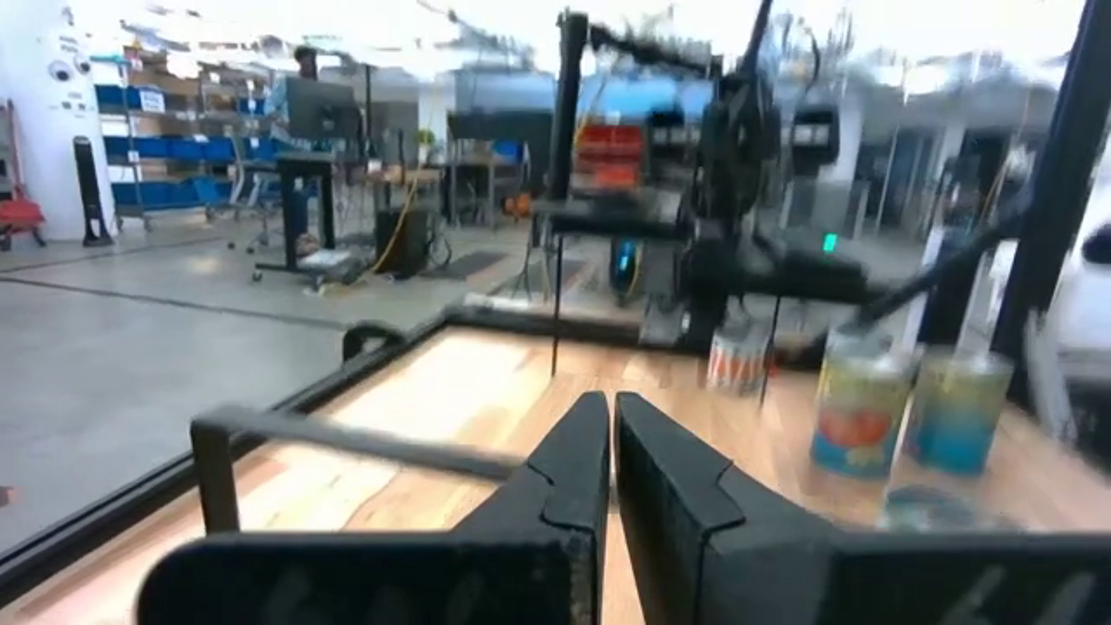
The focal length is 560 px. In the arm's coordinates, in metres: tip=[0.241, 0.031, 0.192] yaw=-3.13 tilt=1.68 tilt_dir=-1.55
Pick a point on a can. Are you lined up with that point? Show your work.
Can: pixel (865, 382)
Where the gripper would land if it went straight down: below the image
Gap right in the image ~ 0.258 m
Gap up in the image ~ 0.347 m
Image right, in the arm's axes = (cos(yaw), sin(yaw)) = (cos(-3.13), sin(-3.13)) = (-1.000, -0.012)
Image up, in the arm's axes = (-sin(yaw), cos(yaw)) = (0.012, -1.000)
Move = gap right * image right + gap up * image up = 0.258 * (-1.000, -0.012) + 0.347 * (0.012, -1.000) = (-0.254, -0.350) m
New position = tip + move = (0.241, 0.031) + (-0.254, -0.350) = (-0.013, -0.319) m
Length of the move = sqrt((-0.254)**2 + (-0.350)**2) = 0.432 m
Lined up (within 0.02 m)? 0.432 >= 0.02, so no
